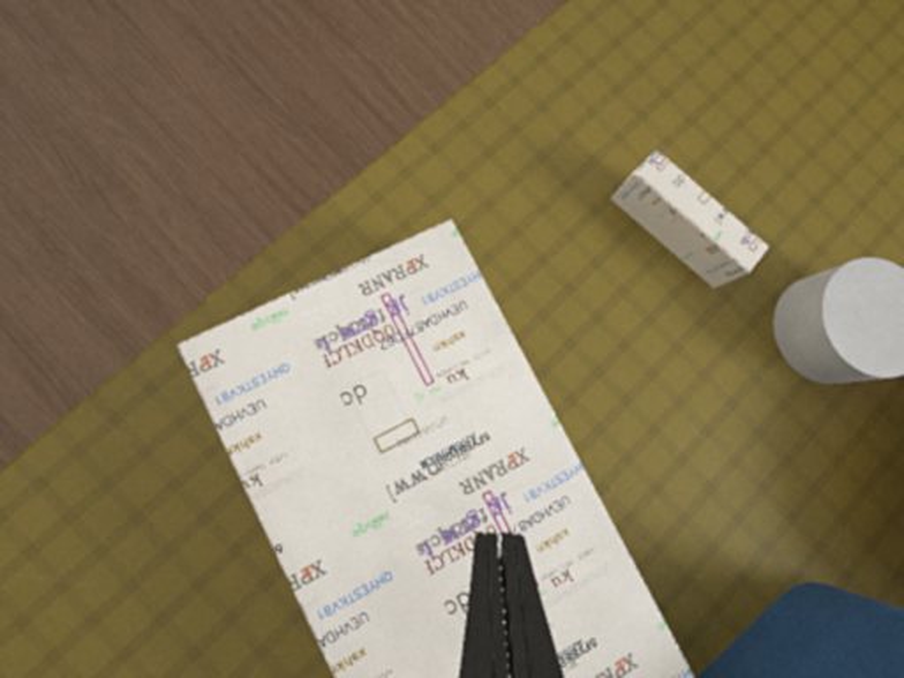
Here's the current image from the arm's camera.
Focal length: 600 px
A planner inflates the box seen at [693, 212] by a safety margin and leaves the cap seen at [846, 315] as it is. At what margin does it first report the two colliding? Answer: roughly 2.8 centimetres
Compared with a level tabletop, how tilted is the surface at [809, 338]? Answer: roughly 90 deg
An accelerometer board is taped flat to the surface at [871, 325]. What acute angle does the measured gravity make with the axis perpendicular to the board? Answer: roughly 0 deg
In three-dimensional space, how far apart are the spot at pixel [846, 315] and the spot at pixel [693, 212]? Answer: roughly 7.6 centimetres
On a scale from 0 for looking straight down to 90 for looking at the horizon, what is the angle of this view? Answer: roughly 11 deg
